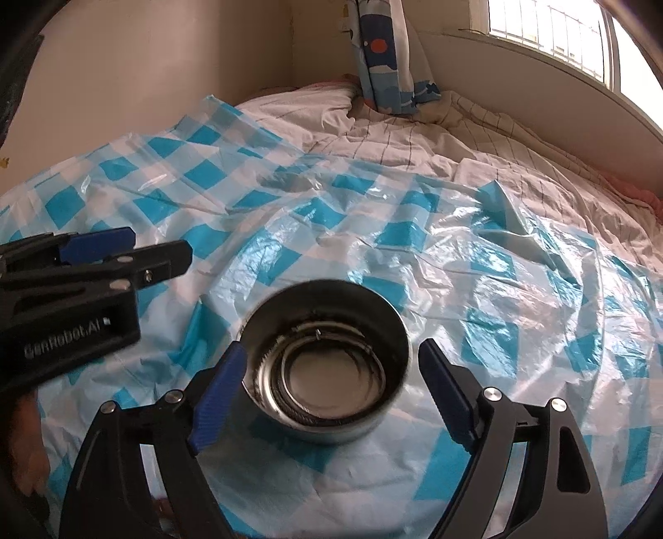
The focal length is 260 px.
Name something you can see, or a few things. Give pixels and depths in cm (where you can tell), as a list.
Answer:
- window (551, 37)
- round metal bowl (327, 422)
- blue patterned pillow (385, 62): 56.2 cm
- blue-and-white checked plastic sheet (476, 257): 25.5 cm
- striped quilt (414, 140): 55.4 cm

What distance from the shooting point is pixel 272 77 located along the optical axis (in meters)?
0.776

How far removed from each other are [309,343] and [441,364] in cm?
10.0

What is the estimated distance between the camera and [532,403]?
0.389 ft

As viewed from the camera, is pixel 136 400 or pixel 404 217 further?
pixel 404 217

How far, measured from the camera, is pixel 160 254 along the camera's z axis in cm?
9.9

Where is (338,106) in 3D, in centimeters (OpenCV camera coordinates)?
(1.7, -47.5, 59.4)

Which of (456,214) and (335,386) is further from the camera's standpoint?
(456,214)

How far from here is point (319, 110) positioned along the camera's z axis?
0.548m

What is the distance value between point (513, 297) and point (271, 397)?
233 mm

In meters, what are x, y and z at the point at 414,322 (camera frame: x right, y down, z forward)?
(0.065, 0.036, 0.196)

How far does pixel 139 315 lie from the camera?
185 millimetres

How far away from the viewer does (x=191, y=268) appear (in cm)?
24.2

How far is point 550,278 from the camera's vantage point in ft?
0.732

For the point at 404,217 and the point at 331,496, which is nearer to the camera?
the point at 331,496

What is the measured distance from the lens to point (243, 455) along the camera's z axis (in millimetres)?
124

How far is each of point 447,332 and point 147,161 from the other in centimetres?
47.3

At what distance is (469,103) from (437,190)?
618 mm
